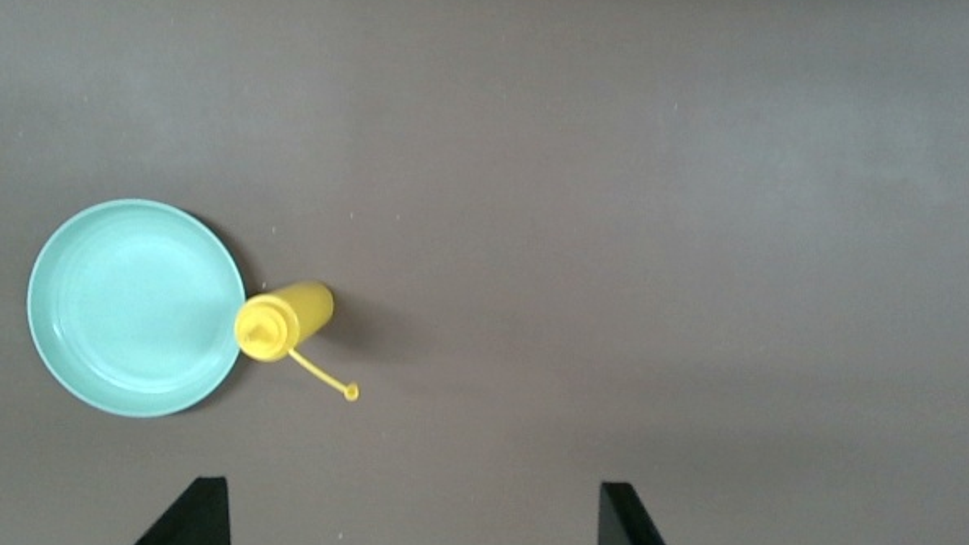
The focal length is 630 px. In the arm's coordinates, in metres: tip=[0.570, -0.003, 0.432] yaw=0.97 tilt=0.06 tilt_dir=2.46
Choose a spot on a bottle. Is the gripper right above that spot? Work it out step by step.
Bottle: pixel (284, 325)
Going straight down, the gripper lands at: (443, 304)
Offset right in the image ≈ -0.111 m
Offset up in the image ≈ 0.004 m
Image right, in the arm's axes = (cos(yaw), sin(yaw)) = (cos(0.97), sin(0.97)) = (0.565, 0.825)
Image up, in the arm's axes = (-sin(yaw), cos(yaw)) = (-0.825, 0.565)
Move = offset right × image right + offset up × image up = -0.111 × (0.565, 0.825) + 0.004 × (-0.825, 0.565) = (-0.066, -0.089) m
Target = tip + move = (0.570, -0.003) + (-0.066, -0.089) = (0.504, -0.092) m
Length of the move = √((-0.066)² + (-0.089)²) = 0.111 m
Lined up (within 0.02 m)? 0.111 ≥ 0.02, so no
